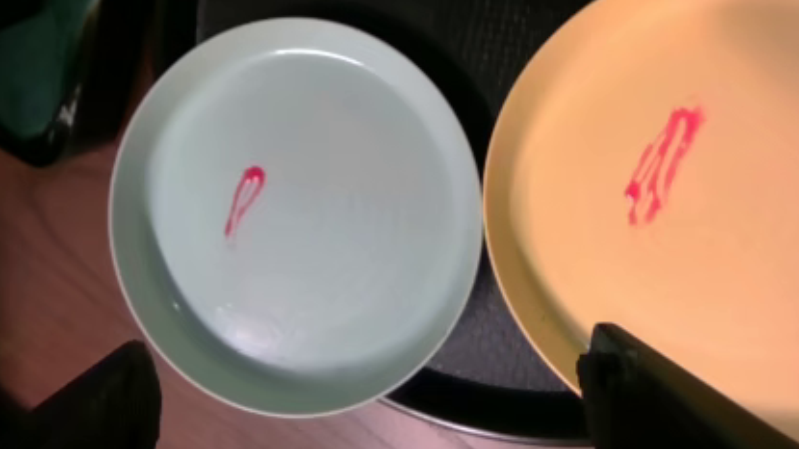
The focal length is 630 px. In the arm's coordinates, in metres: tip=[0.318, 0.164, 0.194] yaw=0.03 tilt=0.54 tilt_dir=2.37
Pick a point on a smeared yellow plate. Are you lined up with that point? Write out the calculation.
Smeared yellow plate: at (763, 180)
Going straight down, the gripper lands at: (524, 220)
Gap right in the picture: about 0.087 m
Gap up in the picture: about 0.020 m
Picture right, in the arm's axes = (cos(yaw), sin(yaw)) = (cos(0.03), sin(0.03)) = (1.000, 0.030)
Picture up, in the arm's axes = (-sin(yaw), cos(yaw)) = (-0.030, 1.000)
Move = gap right * picture right + gap up * picture up = 0.087 * (1.000, 0.030) + 0.020 * (-0.030, 1.000) = (0.086, 0.023) m
Target = tip + move = (0.318, 0.164) + (0.086, 0.023) = (0.404, 0.187) m
Length of the move = sqrt(0.086^2 + 0.023^2) = 0.089 m
Lined up (within 0.02 m)? 0.089 >= 0.02, so no
